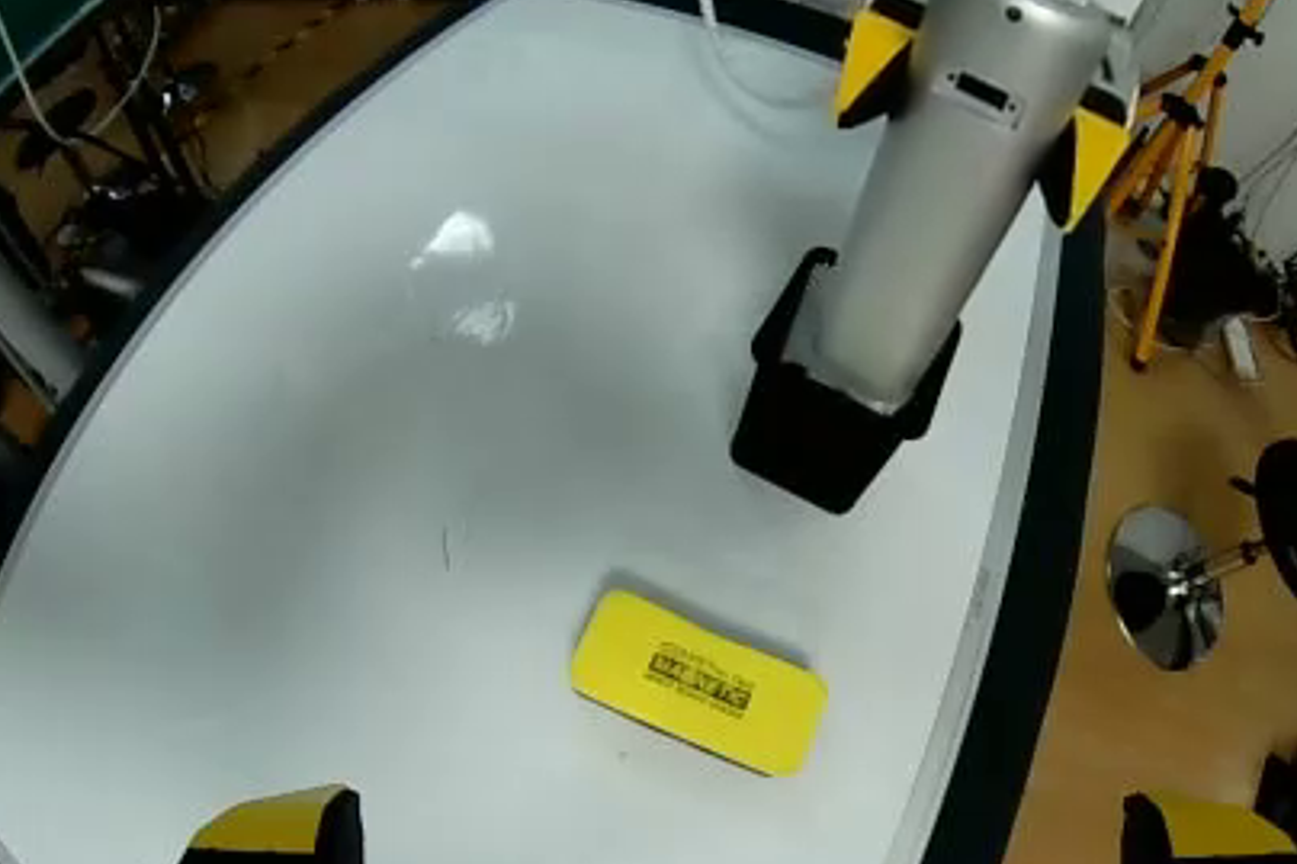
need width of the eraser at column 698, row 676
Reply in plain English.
The eraser at column 698, row 676 measures 5.0 cm across.
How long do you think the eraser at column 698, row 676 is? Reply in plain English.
Lengthwise, the eraser at column 698, row 676 comes in at around 11.0 cm.
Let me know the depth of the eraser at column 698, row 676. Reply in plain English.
The z-distance from the camera to the eraser at column 698, row 676 is 28.5 cm.
